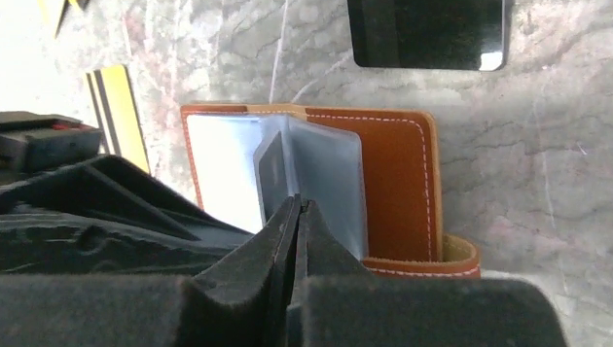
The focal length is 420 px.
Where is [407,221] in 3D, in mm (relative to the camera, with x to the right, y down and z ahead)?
(34, 16, 141)

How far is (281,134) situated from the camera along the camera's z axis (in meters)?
0.17

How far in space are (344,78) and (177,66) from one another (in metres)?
0.12

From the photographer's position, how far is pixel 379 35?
0.14 metres

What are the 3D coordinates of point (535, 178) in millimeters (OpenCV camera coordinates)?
(70, 1, 126)

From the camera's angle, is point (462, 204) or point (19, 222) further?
point (462, 204)

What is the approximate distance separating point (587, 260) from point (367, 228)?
6.7cm

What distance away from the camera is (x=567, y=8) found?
0.351 ft

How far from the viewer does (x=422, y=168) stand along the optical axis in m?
0.13

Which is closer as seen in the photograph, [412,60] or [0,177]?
[0,177]

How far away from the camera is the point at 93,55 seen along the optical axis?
11.85 inches

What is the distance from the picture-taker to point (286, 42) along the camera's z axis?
0.18m

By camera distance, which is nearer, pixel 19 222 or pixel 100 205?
pixel 19 222

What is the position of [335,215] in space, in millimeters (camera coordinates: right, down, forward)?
(10, 15, 153)

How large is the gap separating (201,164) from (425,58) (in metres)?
0.13

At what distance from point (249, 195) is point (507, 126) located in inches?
4.62

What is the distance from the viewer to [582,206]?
0.12 meters

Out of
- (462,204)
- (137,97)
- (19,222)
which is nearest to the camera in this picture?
(19,222)

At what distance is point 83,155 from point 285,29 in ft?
0.30

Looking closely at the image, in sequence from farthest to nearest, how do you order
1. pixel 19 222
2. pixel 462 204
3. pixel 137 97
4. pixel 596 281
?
pixel 137 97, pixel 462 204, pixel 596 281, pixel 19 222

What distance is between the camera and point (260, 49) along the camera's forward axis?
0.615 ft

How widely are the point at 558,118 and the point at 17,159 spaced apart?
0.16 meters

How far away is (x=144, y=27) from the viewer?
0.808 ft
